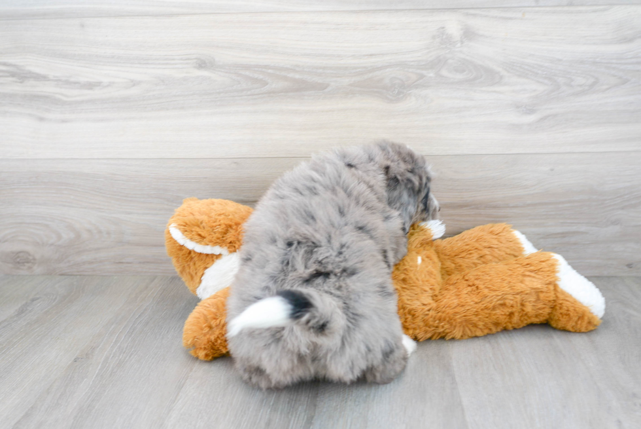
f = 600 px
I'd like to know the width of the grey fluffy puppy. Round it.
Around 0.20 m
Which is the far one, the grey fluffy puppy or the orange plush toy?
The orange plush toy
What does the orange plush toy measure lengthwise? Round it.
Around 0.49 m
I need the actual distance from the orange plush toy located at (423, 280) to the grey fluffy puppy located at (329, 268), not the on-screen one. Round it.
Around 0.16 m
